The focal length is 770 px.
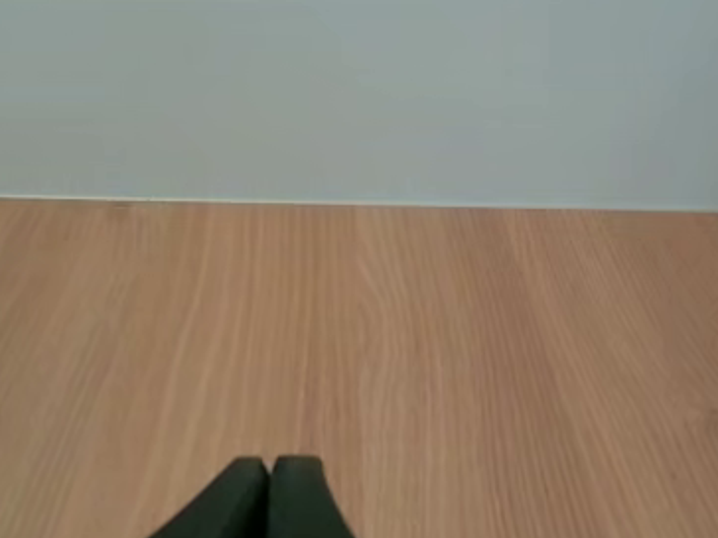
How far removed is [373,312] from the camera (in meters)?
0.36

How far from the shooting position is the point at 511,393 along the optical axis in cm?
31.6

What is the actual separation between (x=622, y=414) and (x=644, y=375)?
29 millimetres

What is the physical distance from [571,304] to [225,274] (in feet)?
0.55

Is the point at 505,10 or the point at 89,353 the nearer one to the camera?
the point at 89,353

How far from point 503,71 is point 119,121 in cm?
20.3

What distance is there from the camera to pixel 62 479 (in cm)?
27.1

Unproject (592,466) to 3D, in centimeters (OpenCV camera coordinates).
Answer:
(8.8, 7.4, 28.5)

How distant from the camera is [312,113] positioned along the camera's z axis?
0.40 m

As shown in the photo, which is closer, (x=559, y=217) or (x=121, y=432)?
(x=121, y=432)

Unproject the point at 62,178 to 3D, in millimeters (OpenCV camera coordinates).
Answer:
(-164, -50, 422)

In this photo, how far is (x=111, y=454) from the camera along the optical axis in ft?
0.92

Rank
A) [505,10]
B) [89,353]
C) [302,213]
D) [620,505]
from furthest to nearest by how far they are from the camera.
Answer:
[302,213]
[505,10]
[89,353]
[620,505]

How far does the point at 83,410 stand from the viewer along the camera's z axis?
0.30 metres

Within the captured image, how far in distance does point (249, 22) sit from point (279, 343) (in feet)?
0.53

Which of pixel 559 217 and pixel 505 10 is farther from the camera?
pixel 559 217

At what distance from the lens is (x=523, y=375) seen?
32.5 centimetres

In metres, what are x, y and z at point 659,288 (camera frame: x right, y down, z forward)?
(0.150, 0.010, 0.381)

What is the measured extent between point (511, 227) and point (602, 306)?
76 mm

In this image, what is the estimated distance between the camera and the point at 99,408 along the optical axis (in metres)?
0.30

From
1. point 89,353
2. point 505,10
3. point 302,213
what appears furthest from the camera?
point 302,213

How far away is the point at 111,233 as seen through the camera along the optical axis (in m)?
0.40

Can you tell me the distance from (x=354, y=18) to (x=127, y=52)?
0.11m
